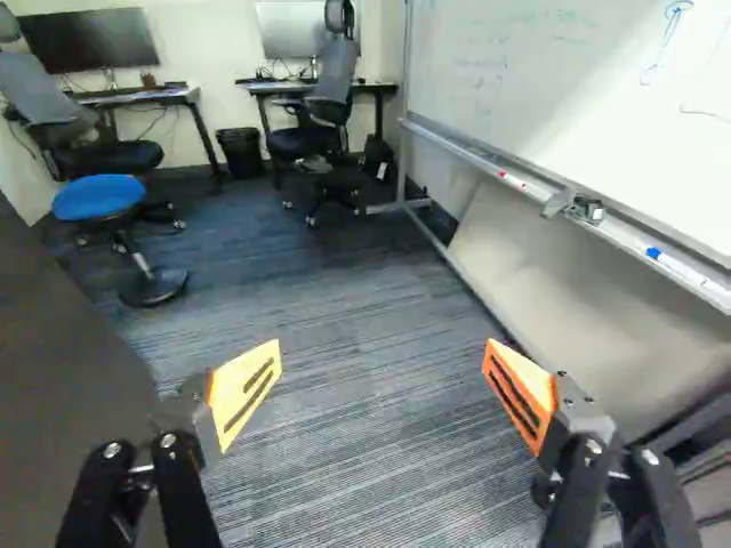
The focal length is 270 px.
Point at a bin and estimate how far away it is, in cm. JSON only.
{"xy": [239, 152], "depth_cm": 258.5}
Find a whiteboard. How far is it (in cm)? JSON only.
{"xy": [561, 91], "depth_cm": 75.7}
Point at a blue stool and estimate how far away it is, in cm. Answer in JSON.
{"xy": [99, 198], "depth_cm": 107.3}
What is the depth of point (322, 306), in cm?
140.3
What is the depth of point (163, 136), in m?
2.543
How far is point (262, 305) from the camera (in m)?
1.402
